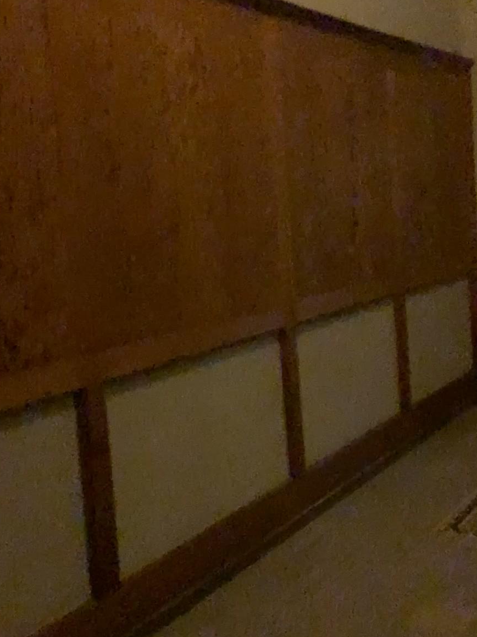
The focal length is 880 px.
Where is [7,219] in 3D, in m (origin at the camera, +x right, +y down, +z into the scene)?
(-0.64, -0.28, 2.46)

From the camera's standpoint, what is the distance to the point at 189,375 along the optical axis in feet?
10.7

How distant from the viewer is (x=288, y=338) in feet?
12.7

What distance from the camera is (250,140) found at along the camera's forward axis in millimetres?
3561

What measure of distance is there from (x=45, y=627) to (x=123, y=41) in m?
1.85

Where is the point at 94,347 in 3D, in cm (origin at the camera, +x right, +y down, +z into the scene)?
(-45, 9, 280)

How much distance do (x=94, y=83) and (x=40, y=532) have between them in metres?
1.39

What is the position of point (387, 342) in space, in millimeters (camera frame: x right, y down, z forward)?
(796, 130, 4749)

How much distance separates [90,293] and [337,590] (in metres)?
1.40

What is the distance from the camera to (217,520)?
3420 mm

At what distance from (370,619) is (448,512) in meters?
1.04

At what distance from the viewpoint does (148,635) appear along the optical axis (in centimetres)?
296

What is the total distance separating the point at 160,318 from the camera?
3.08 metres

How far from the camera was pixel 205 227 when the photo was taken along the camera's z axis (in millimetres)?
3296

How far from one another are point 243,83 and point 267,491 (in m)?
1.68

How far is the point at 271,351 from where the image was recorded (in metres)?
3.75

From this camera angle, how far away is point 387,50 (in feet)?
15.5
